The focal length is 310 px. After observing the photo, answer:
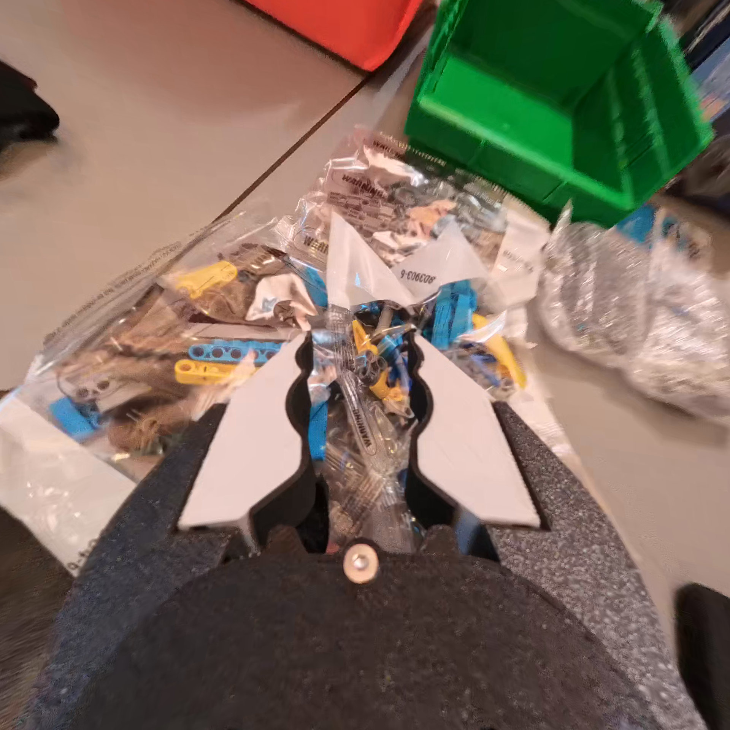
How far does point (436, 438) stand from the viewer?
0.080 meters

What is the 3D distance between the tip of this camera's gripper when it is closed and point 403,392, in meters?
0.036

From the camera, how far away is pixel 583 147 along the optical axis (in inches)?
14.06

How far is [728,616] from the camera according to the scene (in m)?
0.169

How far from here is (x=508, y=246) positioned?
0.237m

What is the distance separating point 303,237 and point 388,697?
0.730ft

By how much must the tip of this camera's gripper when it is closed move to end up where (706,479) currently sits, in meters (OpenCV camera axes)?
(0.253, 0.099, 0.074)

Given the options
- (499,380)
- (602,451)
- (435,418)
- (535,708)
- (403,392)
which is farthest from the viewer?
(602,451)

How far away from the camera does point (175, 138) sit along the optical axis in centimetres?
22.6

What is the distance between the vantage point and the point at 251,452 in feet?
0.249

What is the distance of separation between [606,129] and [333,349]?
0.408 m

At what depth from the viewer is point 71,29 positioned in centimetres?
24.2

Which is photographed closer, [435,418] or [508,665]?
[508,665]

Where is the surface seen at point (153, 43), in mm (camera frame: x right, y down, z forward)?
(-179, -273, 260)

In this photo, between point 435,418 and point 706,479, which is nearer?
point 435,418

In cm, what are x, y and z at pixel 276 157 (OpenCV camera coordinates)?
(-7.0, -16.5, 24.4)

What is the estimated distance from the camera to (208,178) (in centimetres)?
22.0

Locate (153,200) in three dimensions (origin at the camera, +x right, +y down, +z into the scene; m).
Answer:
(-0.139, -0.108, 0.201)

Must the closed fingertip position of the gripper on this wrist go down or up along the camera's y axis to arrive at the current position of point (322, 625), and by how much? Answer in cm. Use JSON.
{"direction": "down", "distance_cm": 5.2}

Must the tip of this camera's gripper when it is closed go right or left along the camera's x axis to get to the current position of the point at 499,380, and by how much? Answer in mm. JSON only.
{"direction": "right", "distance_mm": 80}

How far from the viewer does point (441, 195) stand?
0.826 feet

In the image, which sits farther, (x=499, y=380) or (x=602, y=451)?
(x=602, y=451)

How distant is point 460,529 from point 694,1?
87.72 inches

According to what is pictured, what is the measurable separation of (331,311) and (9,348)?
157mm

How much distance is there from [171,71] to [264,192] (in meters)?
0.145

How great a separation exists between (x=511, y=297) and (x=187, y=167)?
0.251 m

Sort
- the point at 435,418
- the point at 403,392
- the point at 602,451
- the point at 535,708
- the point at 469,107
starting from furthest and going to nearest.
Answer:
1. the point at 469,107
2. the point at 602,451
3. the point at 403,392
4. the point at 435,418
5. the point at 535,708
